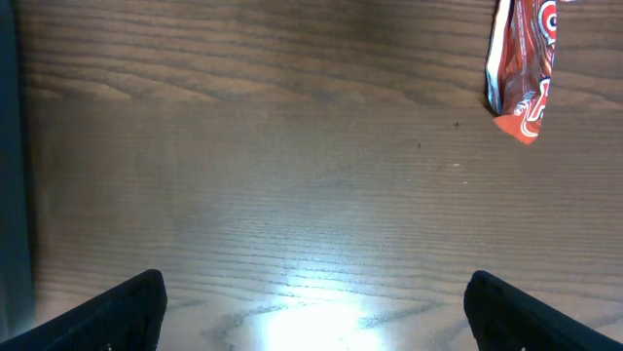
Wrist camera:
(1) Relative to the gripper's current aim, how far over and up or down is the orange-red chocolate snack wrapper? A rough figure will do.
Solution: Centering the claw on the orange-red chocolate snack wrapper means moving it 18 cm to the right and 4 cm up.
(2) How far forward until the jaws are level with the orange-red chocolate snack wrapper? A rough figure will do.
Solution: Along the gripper's pointing direction, the orange-red chocolate snack wrapper lies ahead of the fingertips by 22 cm.
